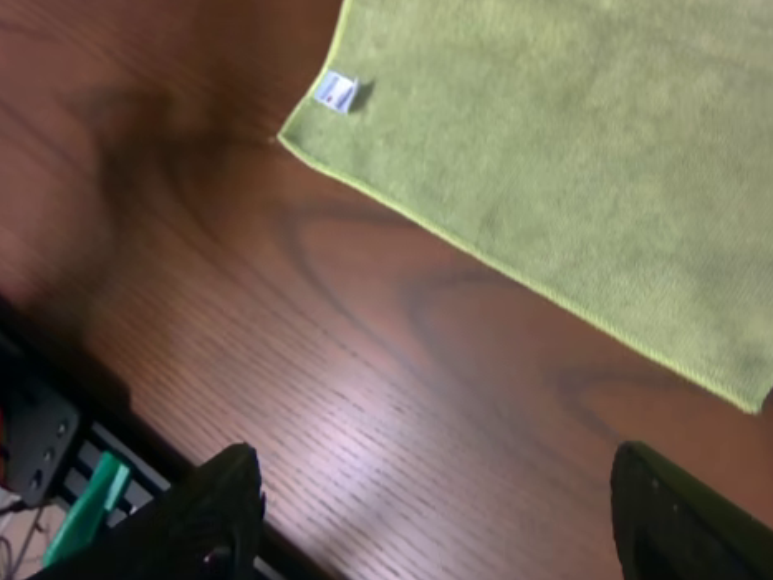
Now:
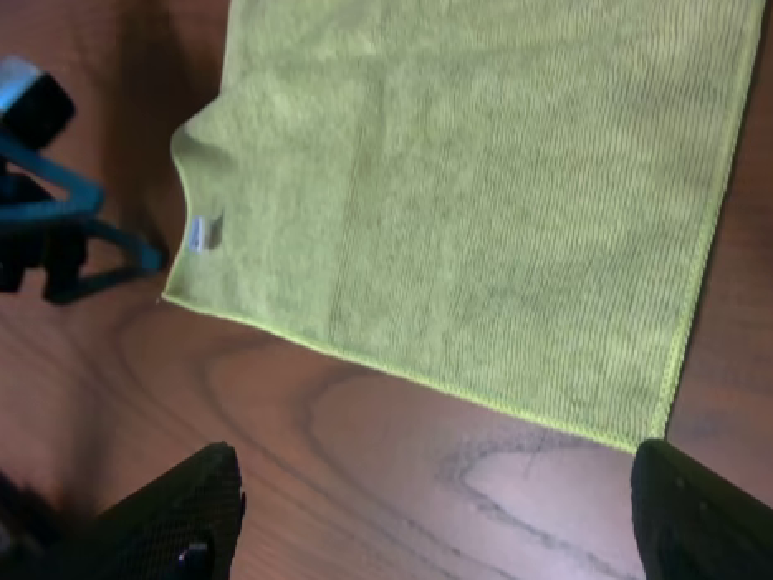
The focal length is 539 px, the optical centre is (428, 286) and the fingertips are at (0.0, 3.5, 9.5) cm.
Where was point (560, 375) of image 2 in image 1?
[701, 334]
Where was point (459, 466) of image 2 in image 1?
[574, 381]
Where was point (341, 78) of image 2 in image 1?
[566, 16]
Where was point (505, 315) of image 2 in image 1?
[668, 275]
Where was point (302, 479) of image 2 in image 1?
[391, 354]
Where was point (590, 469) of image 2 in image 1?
[699, 410]
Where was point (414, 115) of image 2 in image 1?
[630, 81]
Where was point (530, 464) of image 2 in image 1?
[646, 394]
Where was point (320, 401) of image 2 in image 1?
[440, 292]
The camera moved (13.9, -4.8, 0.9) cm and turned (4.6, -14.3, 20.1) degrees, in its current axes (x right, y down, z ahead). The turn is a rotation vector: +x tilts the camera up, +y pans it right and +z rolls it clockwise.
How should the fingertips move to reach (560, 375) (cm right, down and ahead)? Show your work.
Match in image 1: (701, 334)
Lens distortion: small
With the camera's turn undone = (701, 334) rotated by (-4.6, 14.3, -20.1) degrees = (906, 248)
Disparity in x = 906 - 560 = 346 px
Pixels from centre = 906 - 428 = 478 px
Depth = (focal length * move right - pixels from centre * move ahead) / disparity = (539 * 13.9 - 478 * 0.9) / 346 = (7492.1 - 430.2) / 346 = 7061.9 / 346 = 20.4 cm
Right of the camera = (x - centre x) * depth / focal length = (560 - 428) * 20.4 / 539 = 5.0 cm
Down from the camera = (y - centre y) * depth / focal length = (375 - 286) * 20.4 / 539 = 3.4 cm
From the fingertips = (right, down, depth) - fingertips = (5.0, 3.4, 20.4) - (0.0, 3.5, 9.5) = (5.0, -0.1, 10.9) cm
Would closing now pinch that exact spot? no
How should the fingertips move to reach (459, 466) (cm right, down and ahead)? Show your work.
Match in image 1: (574, 381)
Lens distortion: small
With the camera's turn undone = (574, 381) rotated by (-4.6, 14.3, -20.1) degrees = (770, 350)
Disparity in x = 770 - 459 = 311 px
Pixels from centre = 770 - 428 = 342 px
Depth = (focal length * move right - pixels from centre * move ahead) / disparity = (539 * 13.9 - 342 * 0.9) / 311 = (7492.1 - 307.8) / 311 = 7184.3 / 311 = 23.1 cm
Right of the camera = (x - centre x) * depth / focal length = (459 - 428) * 23.1 / 539 = 1.3 cm
Down from the camera = (y - centre y) * depth / focal length = (466 - 286) * 23.1 / 539 = 7.7 cm
From the fingertips = (right, down, depth) - fingertips = (1.3, 7.7, 23.1) - (0.0, 3.5, 9.5) = (1.3, 4.2, 13.6) cm
Would closing now pinch that exact spot? no
